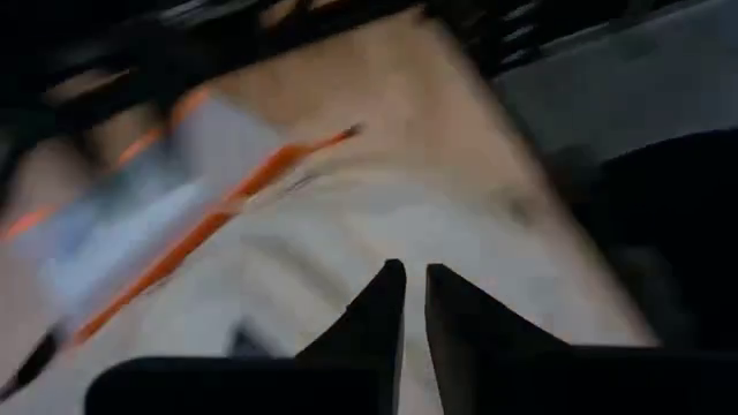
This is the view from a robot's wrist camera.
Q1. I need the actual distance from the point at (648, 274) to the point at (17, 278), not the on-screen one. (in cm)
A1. 72.7

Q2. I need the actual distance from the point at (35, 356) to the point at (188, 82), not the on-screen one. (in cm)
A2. 41.5

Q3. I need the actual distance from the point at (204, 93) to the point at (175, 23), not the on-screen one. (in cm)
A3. 47.5

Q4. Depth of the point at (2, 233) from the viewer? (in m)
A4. 0.539

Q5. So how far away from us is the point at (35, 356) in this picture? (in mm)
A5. 413

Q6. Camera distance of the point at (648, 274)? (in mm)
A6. 323

